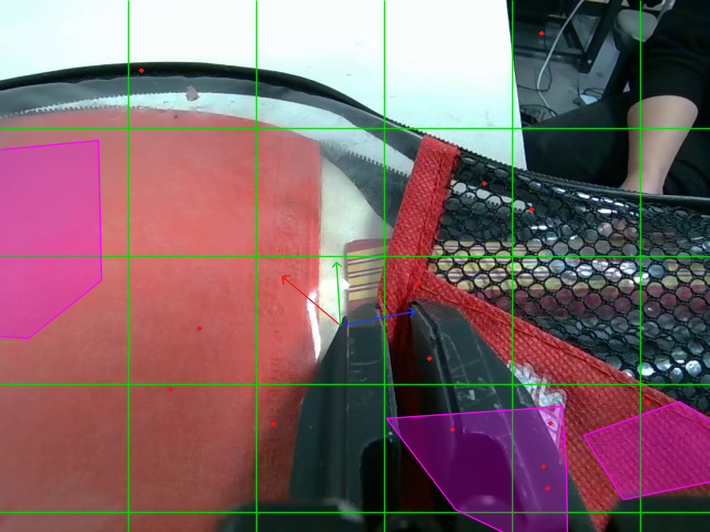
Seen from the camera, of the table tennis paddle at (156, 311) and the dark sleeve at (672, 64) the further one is the dark sleeve.
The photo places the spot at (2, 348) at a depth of 8.7 cm.
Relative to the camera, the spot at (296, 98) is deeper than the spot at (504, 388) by 8.2 cm.
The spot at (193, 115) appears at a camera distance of 13.6 cm.
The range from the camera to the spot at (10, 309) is 9.2 cm.
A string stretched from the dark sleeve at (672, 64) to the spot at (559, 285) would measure 69.3 cm.
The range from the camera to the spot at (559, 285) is 10.8 cm.
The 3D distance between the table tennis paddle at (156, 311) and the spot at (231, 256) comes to 2.1 cm.
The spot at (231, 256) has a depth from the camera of 10.4 cm.
